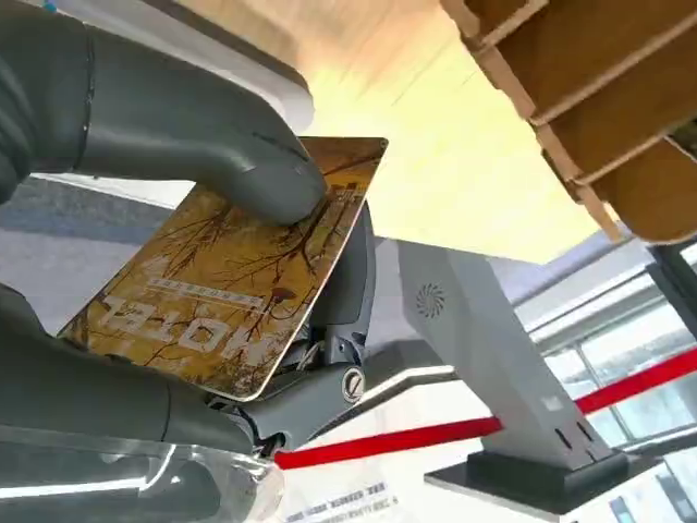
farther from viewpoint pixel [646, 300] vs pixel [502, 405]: Pixel [646, 300]
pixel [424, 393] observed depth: 3.0 m
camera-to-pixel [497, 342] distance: 1.1 m
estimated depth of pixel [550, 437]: 1.0 m
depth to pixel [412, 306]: 1.3 m
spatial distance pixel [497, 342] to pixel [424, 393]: 2.0 m
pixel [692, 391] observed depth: 2.6 m
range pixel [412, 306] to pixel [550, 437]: 0.4 m
